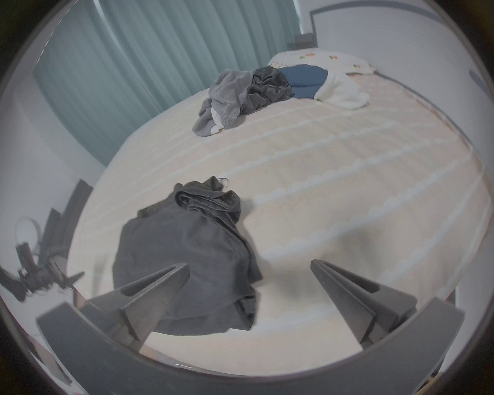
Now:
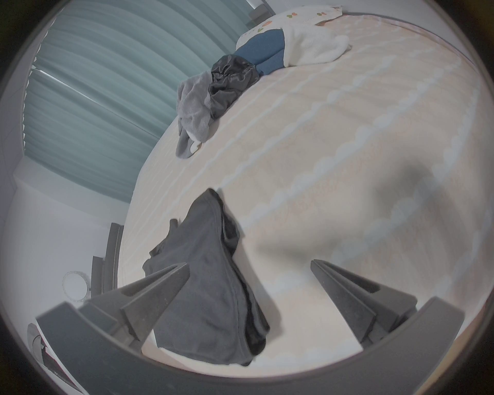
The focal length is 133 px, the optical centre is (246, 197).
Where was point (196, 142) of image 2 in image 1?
[219, 126]
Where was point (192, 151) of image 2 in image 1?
[212, 132]
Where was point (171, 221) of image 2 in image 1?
[177, 184]
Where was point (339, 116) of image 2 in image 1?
[345, 149]
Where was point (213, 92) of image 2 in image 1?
[251, 91]
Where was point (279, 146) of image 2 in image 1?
[300, 153]
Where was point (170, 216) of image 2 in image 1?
[173, 182]
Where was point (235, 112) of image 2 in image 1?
[262, 116]
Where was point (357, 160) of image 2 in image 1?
[351, 178]
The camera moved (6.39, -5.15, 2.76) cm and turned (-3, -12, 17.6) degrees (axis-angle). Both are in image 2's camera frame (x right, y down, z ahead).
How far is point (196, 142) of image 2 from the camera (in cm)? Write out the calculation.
Match in image 1: (219, 126)
Lens distortion: too large to triangulate
Depth by eye ≈ 31.4 cm
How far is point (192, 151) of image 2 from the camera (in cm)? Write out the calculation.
Match in image 1: (212, 132)
Lens distortion: too large to triangulate
Depth by eye ≈ 31.9 cm
